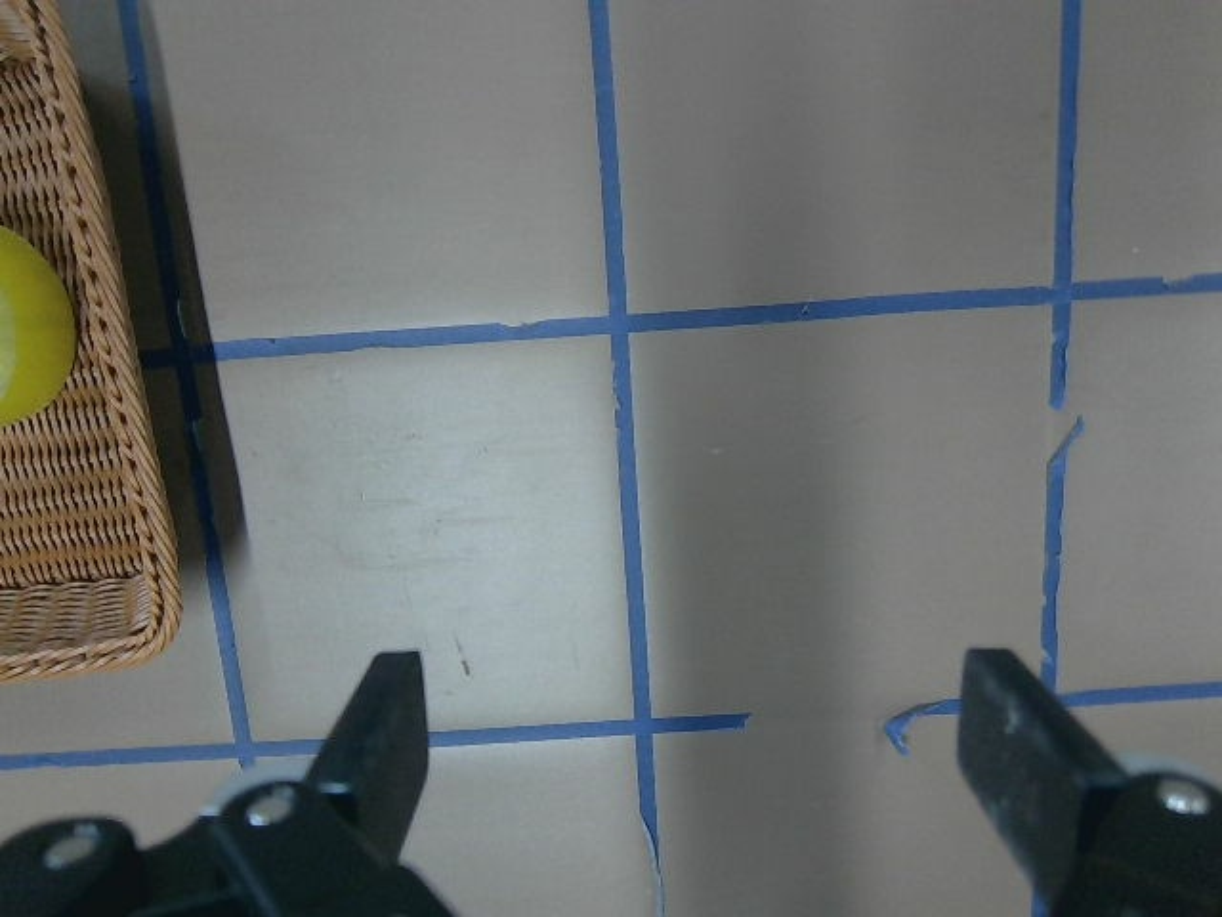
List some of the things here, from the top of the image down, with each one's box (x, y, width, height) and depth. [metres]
1. wicker basket: [0, 0, 181, 680], 0.493 m
2. yellow ball: [0, 227, 76, 197], 0.434 m

